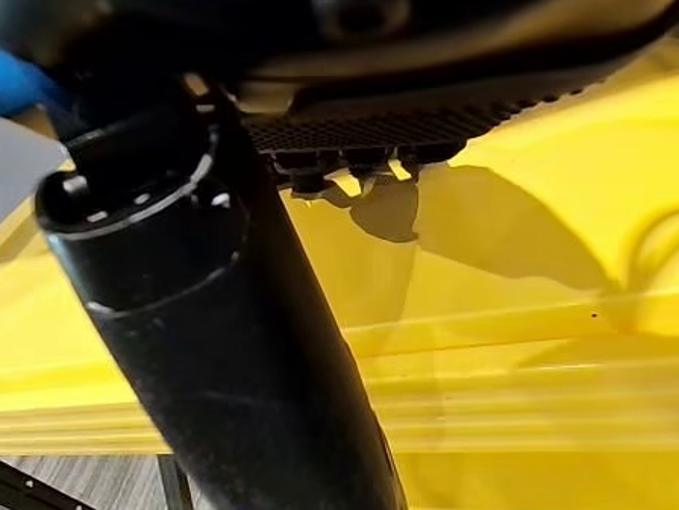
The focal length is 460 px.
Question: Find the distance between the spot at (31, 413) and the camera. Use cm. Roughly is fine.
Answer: 18 centimeters.

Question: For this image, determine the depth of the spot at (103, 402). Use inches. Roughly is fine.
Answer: 7 inches.

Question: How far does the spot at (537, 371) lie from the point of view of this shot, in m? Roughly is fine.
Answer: 0.11 meters.

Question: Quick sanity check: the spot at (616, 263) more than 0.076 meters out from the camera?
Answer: Yes.

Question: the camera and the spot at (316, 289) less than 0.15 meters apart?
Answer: Yes.

